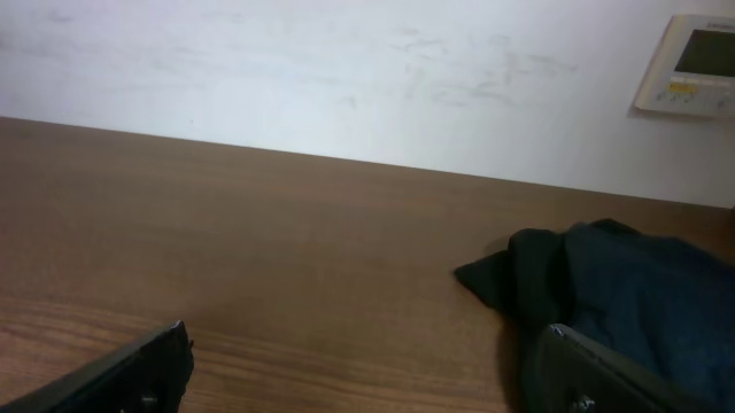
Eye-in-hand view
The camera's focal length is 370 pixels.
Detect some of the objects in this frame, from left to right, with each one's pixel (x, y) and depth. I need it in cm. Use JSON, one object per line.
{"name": "dark blue cloth", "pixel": [666, 305], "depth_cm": 28.7}
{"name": "white wall thermostat", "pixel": [691, 71], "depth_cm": 47.8}

